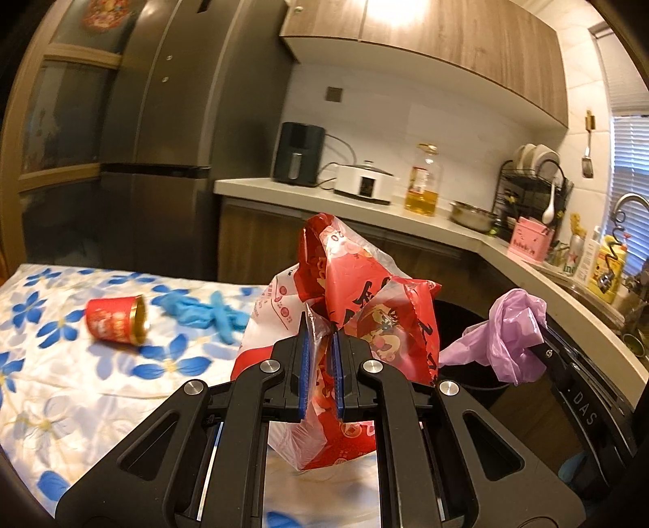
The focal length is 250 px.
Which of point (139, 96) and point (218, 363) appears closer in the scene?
point (218, 363)

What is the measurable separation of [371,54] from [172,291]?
4.078 feet

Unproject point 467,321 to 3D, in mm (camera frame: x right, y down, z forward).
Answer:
(269, 116, 387)

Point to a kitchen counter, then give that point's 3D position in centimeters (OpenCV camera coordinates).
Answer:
(364, 210), at (13.9, -15.5, 78.5)

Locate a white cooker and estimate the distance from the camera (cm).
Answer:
(364, 182), 98.2 cm

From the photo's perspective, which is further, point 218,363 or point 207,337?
point 207,337

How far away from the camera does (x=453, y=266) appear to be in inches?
31.47

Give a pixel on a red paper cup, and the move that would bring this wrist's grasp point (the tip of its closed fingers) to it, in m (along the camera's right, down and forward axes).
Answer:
(115, 321), offset (-0.247, 0.040, 0.081)

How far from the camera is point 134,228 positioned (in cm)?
82.6

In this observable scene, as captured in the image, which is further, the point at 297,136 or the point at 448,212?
the point at 448,212

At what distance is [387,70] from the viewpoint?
1.005 meters

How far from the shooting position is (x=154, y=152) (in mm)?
704

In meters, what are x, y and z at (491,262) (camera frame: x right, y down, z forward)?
(0.519, 0.013, 0.625)

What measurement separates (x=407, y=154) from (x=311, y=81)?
69.1 centimetres

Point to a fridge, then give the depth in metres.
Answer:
(162, 141), 0.686 metres

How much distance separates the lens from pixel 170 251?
0.826 metres

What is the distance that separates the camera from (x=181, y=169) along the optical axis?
71.8 centimetres

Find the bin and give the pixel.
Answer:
(478,377)

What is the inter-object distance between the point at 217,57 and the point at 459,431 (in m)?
0.968

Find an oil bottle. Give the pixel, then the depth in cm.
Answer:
[424,182], 102.7 cm

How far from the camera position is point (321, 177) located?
1.241m

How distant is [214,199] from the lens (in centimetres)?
85.0

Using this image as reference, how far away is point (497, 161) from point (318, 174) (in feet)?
3.505
